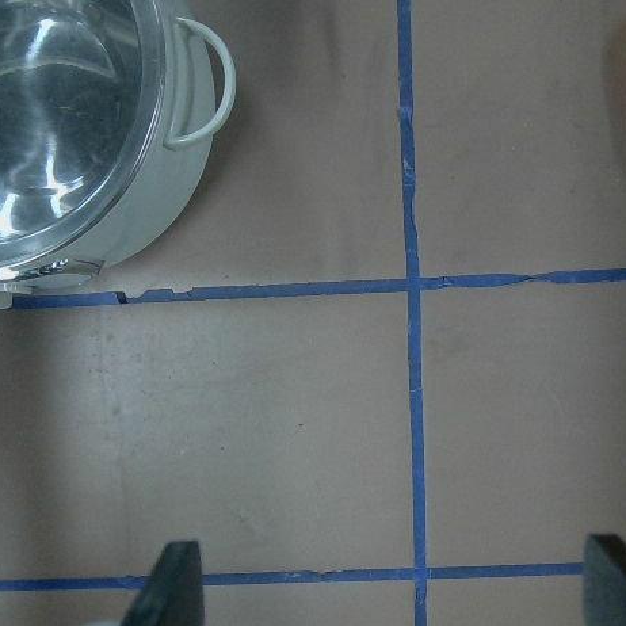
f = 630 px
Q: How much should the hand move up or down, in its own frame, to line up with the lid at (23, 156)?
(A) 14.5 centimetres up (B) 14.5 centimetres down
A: A
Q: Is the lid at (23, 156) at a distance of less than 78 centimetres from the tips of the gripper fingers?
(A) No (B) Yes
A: B
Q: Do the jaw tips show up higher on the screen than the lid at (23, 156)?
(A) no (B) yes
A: A
